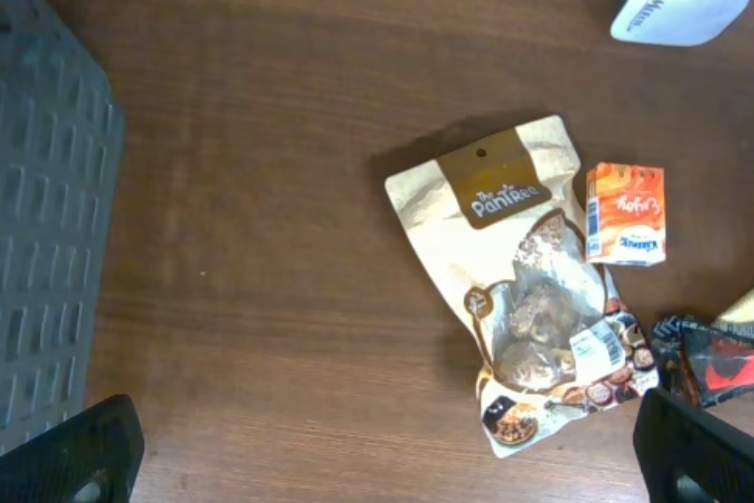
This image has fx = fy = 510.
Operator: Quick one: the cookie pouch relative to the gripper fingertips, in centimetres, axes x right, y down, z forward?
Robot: (7.0, -6.2, 27.3)
